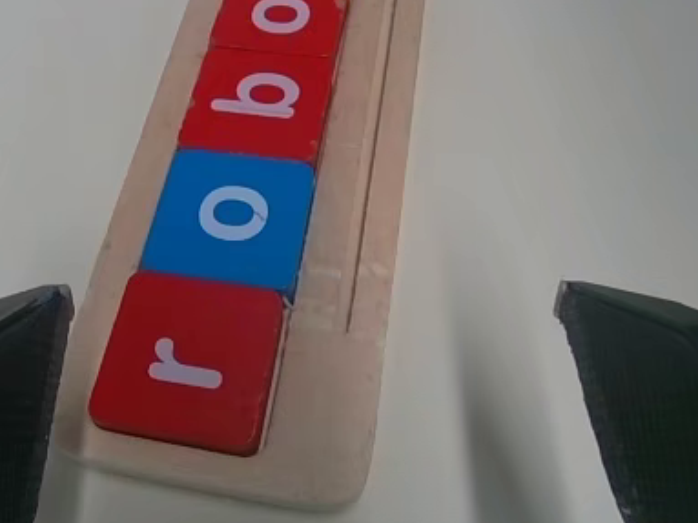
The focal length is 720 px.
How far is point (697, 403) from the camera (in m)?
0.074
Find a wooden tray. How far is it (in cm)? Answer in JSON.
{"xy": [314, 458], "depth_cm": 12.2}
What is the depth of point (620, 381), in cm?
8.8
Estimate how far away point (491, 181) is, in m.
0.160
